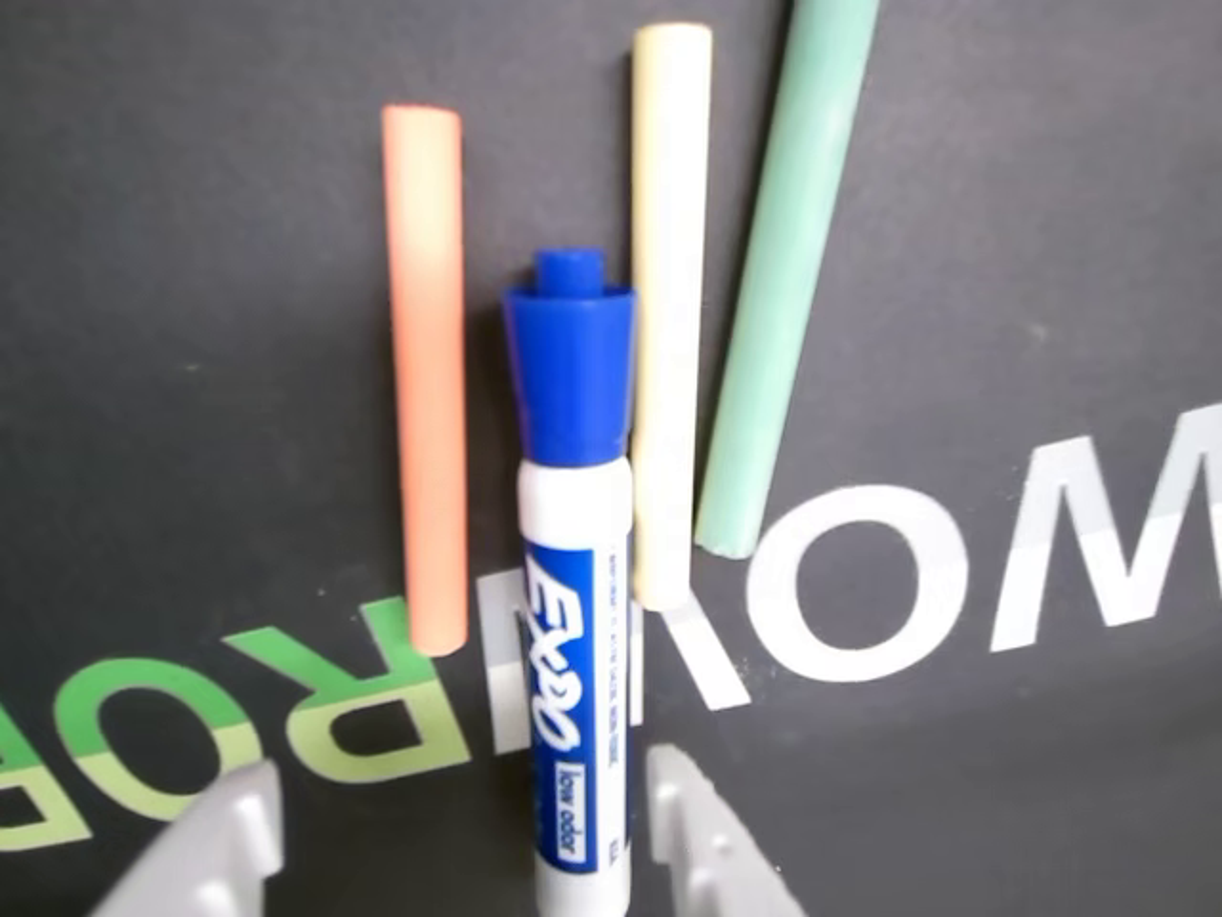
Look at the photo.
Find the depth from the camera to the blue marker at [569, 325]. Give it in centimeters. It's roughly 8.1 cm from the lens.
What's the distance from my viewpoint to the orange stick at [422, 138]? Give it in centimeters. That's 8.1 cm.
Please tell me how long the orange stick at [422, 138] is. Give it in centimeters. That's around 8.0 cm.
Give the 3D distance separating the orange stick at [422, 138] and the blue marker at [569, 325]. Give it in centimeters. Roughly 2.9 cm.
